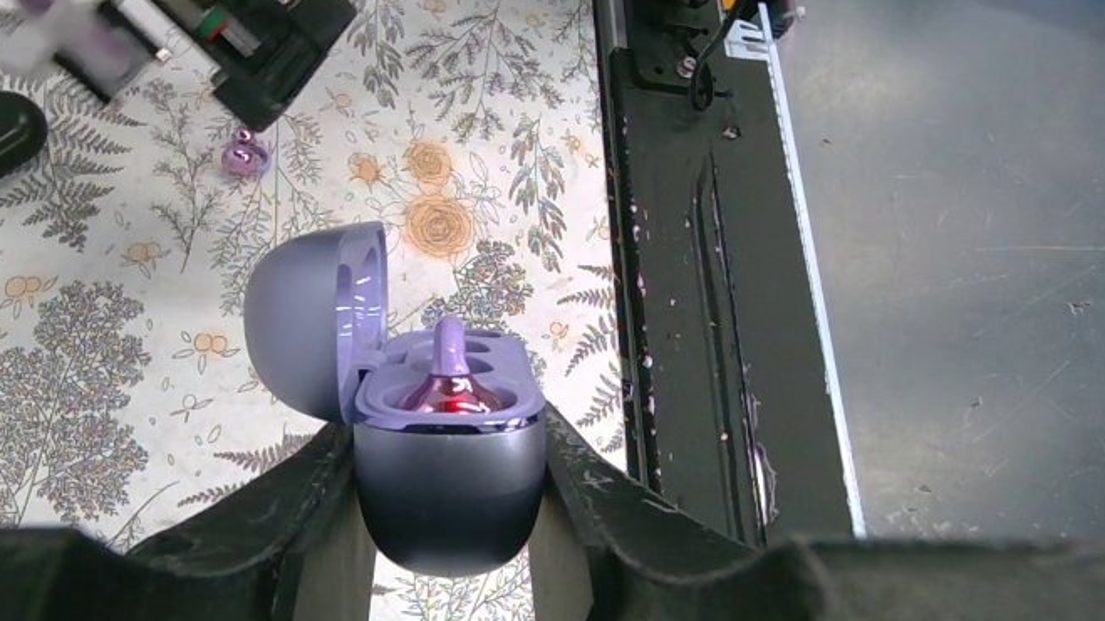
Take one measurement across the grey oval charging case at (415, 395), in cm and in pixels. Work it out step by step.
Actual span ≈ 5.3 cm
Endpoints: (304, 236), (521, 547)
Apparent span = sqrt((521 - 304)^2 + (547 - 236)^2) = 379 px
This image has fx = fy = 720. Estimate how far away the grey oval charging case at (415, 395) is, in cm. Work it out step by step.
Depth = focal length * actual span / apparent span = 720 * 5.3 / 379 = 10.1 cm
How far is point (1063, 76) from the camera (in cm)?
58.8
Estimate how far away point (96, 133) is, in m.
0.396
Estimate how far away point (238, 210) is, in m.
0.399
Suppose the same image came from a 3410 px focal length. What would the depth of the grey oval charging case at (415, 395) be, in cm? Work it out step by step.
Depth = focal length * actual span / apparent span = 3410 * 5.3 / 379 = 47.7 cm
